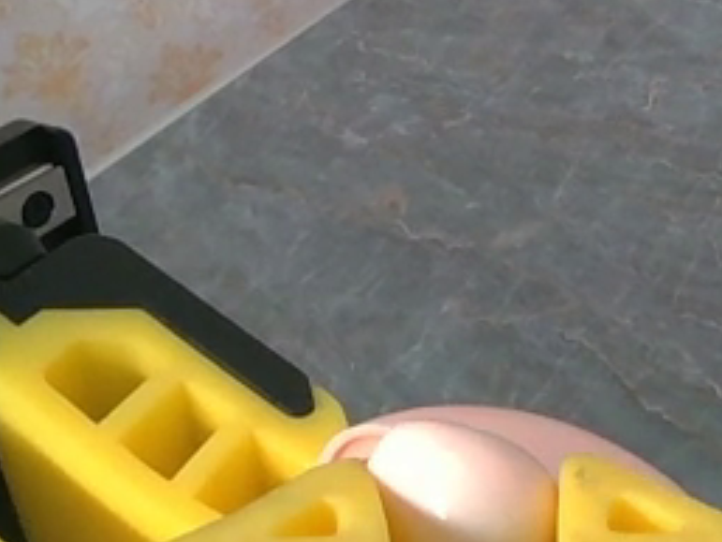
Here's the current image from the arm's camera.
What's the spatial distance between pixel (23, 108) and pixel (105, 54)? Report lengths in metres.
0.06 m

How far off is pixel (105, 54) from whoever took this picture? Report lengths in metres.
0.72 m

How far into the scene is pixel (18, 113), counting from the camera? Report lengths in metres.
0.72 m

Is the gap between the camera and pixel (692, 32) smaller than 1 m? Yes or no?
yes

